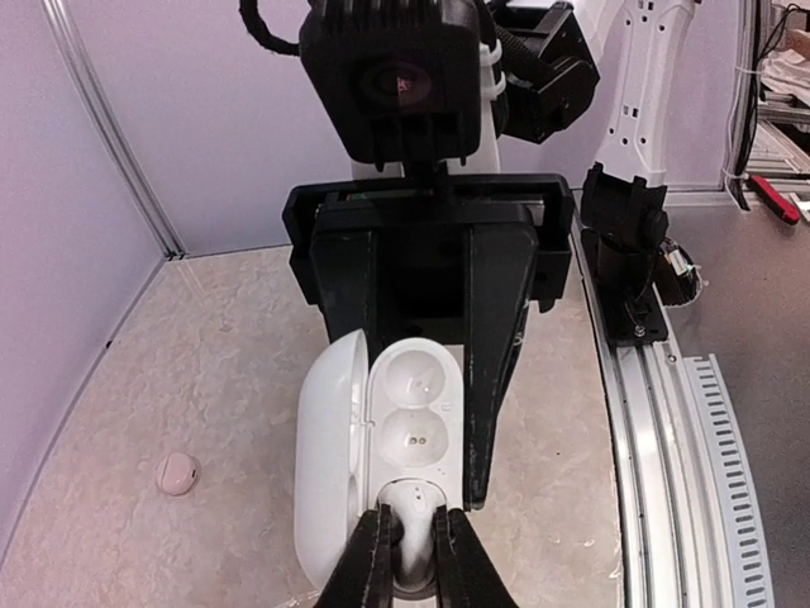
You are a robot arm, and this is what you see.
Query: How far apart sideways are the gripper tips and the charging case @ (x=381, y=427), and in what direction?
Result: left: 7 millimetres
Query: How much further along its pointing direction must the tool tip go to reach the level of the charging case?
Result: 18 millimetres
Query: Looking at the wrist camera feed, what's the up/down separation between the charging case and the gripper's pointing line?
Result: up: 15 millimetres
